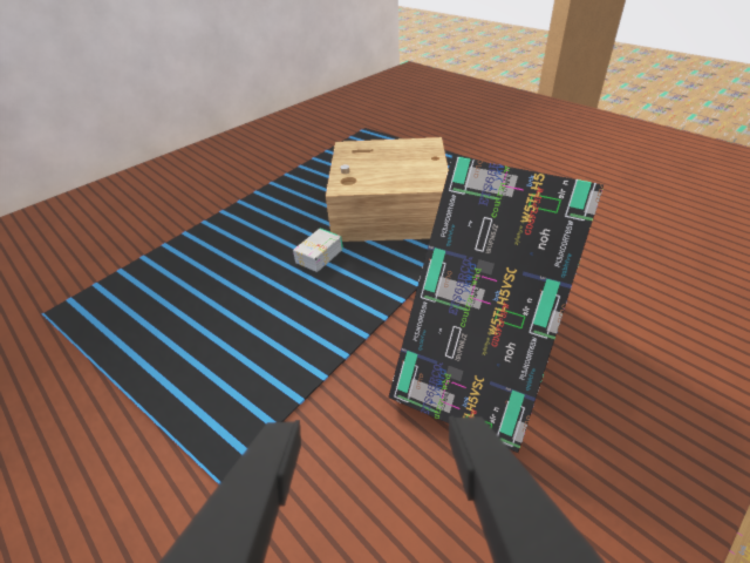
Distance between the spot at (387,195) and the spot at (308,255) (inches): 4.9
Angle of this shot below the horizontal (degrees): 42
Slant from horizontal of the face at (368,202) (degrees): 90
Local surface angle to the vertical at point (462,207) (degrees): 36
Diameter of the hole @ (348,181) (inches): 0.9
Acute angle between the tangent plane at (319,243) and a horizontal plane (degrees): 0
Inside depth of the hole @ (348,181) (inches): 0.3
